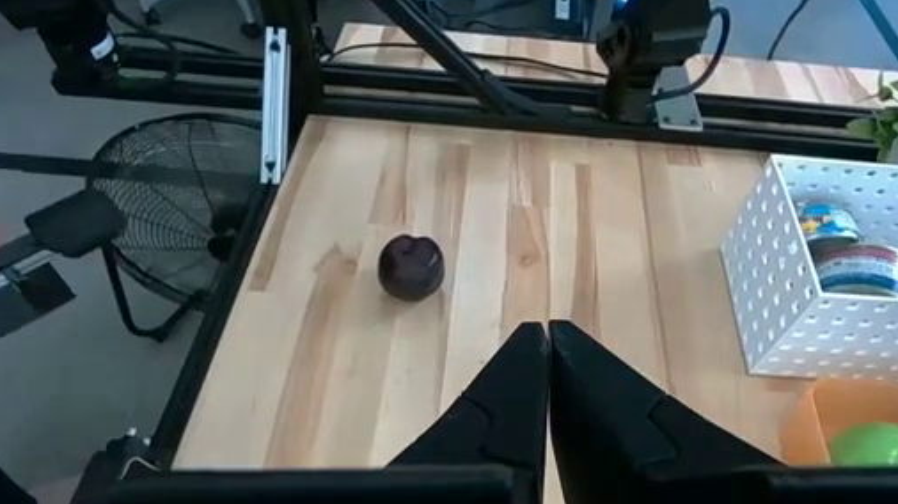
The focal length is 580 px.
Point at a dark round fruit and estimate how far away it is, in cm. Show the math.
Position in the image: (410, 261)
Edges: (378, 267), (442, 267)
Span in pixels = 442 - 378 = 64 px
True span: about 5.3 cm
Distance = focal length * true span / span in pixels = 580 * 5.3 / 64 = 48.0 cm
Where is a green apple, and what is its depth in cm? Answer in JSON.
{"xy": [872, 444], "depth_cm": 38.5}
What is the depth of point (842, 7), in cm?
262.8
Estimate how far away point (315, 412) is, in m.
0.444
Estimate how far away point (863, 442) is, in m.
0.389
